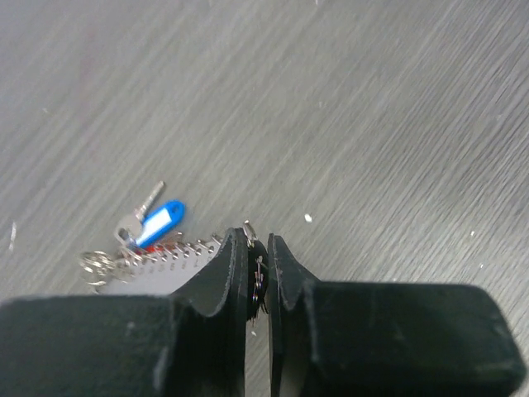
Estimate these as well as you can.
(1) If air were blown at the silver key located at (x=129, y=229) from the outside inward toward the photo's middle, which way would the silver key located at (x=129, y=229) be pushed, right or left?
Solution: right
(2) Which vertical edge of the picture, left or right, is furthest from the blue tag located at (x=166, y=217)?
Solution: right
